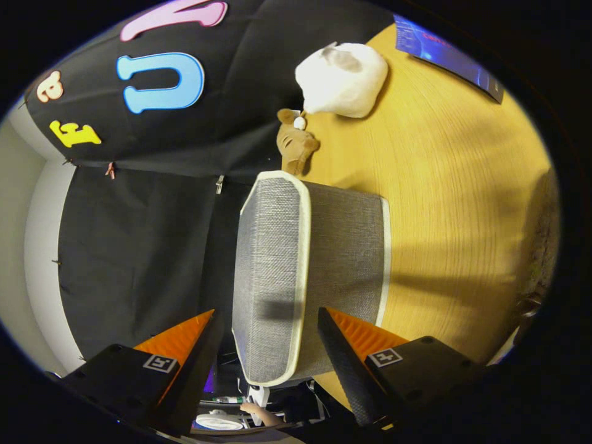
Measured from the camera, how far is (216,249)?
38.13 inches

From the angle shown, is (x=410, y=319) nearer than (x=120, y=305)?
Yes

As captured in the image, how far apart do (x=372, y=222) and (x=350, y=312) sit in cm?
12.9

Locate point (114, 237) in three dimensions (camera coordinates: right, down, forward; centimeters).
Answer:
(-102.7, 9.2, 80.8)

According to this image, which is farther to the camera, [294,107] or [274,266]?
[294,107]

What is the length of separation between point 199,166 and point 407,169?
1.034 metres

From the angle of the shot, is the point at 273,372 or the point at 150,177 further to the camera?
the point at 150,177

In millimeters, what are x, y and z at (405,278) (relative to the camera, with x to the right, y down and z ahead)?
(138, 77, 216)

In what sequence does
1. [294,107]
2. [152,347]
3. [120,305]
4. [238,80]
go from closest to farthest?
[152,347] < [238,80] < [294,107] < [120,305]

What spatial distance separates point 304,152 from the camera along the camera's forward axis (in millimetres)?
471

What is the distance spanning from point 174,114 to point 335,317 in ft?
2.823

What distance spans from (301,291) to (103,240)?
1274mm

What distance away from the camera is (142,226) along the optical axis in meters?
0.874

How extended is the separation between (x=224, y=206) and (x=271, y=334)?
94.4cm

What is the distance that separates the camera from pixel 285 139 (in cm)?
52.4

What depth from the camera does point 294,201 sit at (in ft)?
0.606

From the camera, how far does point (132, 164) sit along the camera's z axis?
0.869 m

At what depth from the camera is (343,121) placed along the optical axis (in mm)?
372

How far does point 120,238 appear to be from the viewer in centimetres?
82.1

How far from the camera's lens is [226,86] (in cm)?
47.5

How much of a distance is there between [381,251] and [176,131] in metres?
0.909

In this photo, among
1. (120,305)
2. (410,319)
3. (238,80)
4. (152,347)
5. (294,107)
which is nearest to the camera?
(152,347)

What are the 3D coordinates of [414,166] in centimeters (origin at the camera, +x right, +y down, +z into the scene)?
(15.3, -8.1, 21.7)
